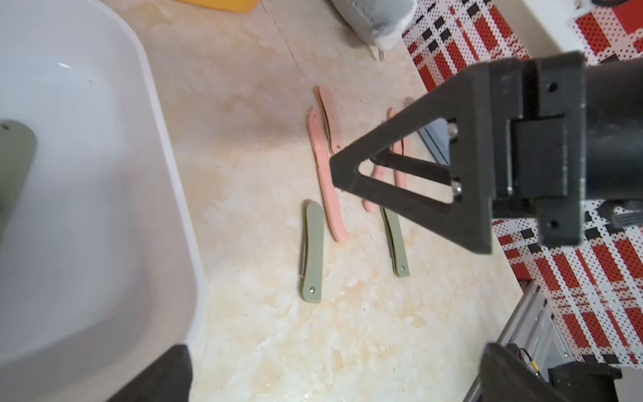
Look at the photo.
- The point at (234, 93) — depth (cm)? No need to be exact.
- Roughly 33 cm from the viewpoint.
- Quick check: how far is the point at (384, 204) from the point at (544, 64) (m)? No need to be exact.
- Straight line: 0.08 m.
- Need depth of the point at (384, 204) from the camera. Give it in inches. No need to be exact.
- The camera is 6 in from the point at (384, 204).
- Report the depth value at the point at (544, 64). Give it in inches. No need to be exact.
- Depth: 4 in.
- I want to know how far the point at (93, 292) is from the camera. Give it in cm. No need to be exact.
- Roughly 21 cm.
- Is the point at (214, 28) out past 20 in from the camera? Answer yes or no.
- no
